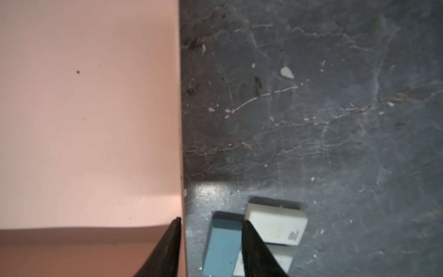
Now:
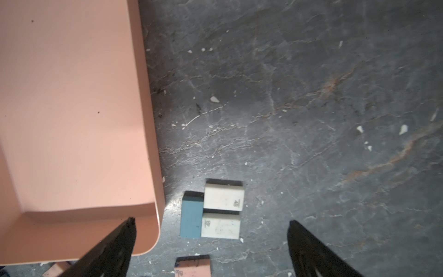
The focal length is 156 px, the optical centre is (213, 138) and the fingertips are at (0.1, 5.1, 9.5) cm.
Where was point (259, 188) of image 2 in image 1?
[323, 214]
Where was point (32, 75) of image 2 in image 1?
out of view
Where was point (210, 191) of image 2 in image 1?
[258, 217]
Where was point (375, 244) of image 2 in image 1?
out of view
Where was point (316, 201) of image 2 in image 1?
[392, 233]
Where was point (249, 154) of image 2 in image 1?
[320, 165]
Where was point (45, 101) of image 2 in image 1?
out of view
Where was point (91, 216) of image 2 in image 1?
[66, 239]
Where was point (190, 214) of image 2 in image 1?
[222, 246]
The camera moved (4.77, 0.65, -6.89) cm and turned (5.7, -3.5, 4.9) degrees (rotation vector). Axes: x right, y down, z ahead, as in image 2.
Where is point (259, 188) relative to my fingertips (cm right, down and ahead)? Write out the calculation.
Same point in image 1: (323, 214)
Lens distortion: small
Corrected for the turn = (323, 214) rotated by (-5.7, 3.5, -4.9) degrees = (352, 227)
Parallax in x = 352 - 259 = 93 px
Pixels from centre = 352 - 213 = 139 px
Depth = (focal length * move right - pixels from centre * move ahead) / parallax = (156 * 4.77 - 139 * (-6.89)) / 93 = (744.12 - (-957.71)) / 93 = 1701.83 / 93 = 18.3 cm
Right of the camera ≈ 5.4 cm
Down from the camera ≈ 5.5 cm
From the fingertips = (right, down, depth) - fingertips = (5.4, 5.5, 18.3) - (0.1, 5.1, 9.5) = (5.3, 0.4, 8.8) cm
Between the fingers? no
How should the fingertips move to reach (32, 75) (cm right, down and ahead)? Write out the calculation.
Same point in image 1: out of view, so can't triangulate
Depth ≈ 15.7 cm
Right of the camera ≈ -18.3 cm
Down from the camera ≈ -6.0 cm
From the fingertips = (right, down, depth) - fingertips = (-18.3, -6.0, 15.7) - (0.1, 5.1, 9.5) = (-18.4, -11.1, 6.2) cm
Between the fingers? no
